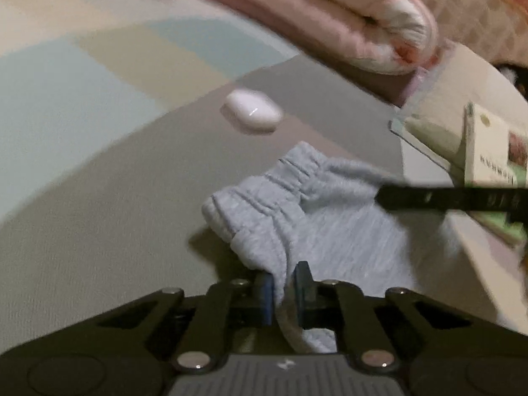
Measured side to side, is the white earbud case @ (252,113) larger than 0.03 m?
yes
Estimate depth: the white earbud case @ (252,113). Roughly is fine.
~0.27 m
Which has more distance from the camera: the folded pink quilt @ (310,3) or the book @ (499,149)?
the folded pink quilt
